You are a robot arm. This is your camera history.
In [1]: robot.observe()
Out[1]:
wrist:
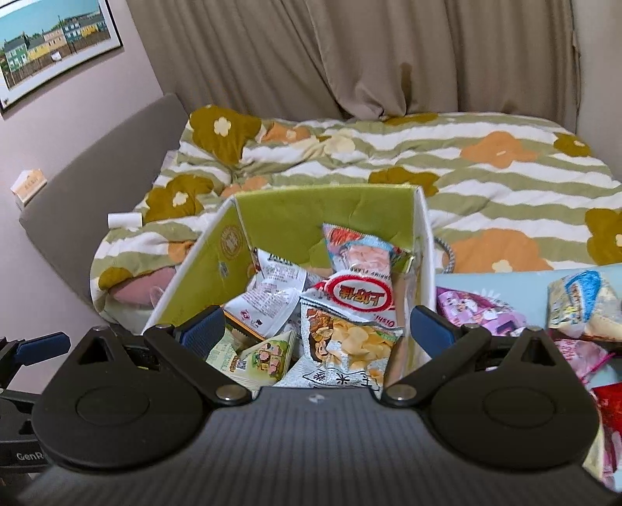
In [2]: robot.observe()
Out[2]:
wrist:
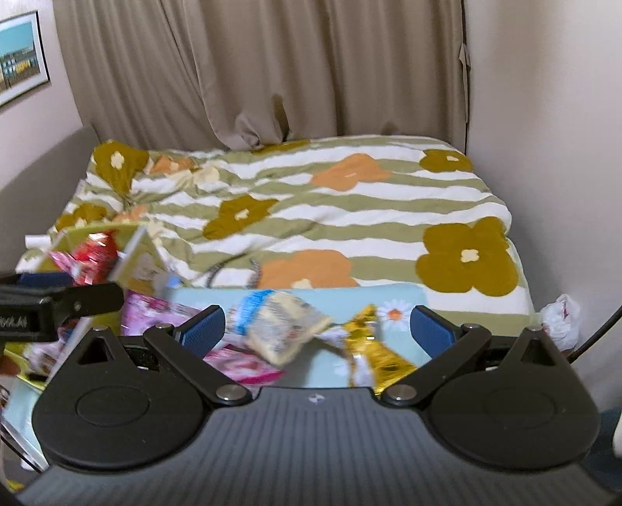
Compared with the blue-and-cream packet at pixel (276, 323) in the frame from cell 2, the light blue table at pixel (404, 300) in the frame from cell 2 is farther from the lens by eight centimetres.
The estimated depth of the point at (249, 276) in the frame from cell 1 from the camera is forty-one centimetres.
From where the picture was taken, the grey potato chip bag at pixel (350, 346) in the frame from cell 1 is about twenty-five centimetres away.
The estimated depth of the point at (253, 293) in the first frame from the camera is thirty-one centimetres.
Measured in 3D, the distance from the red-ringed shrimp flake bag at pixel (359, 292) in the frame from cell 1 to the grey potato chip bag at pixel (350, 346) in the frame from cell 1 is seven centimetres.
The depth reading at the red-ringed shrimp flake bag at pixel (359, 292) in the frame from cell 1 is thirty centimetres.
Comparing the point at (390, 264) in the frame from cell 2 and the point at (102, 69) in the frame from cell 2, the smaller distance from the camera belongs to the point at (390, 264) in the frame from cell 2.
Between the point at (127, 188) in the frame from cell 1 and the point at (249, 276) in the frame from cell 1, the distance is one hundred two centimetres.
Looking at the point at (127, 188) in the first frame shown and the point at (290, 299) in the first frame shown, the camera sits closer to the point at (290, 299) in the first frame shown.
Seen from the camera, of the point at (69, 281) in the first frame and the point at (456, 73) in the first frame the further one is the point at (456, 73) in the first frame.
